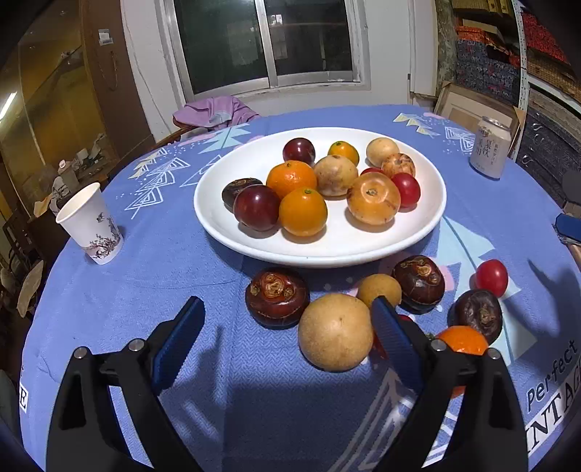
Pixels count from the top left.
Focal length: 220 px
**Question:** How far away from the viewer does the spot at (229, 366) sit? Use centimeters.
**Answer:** 12.0 centimeters.

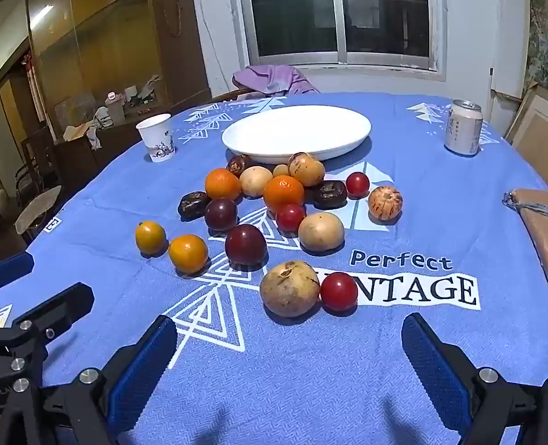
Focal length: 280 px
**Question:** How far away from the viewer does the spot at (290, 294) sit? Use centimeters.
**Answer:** 19.7 centimeters.

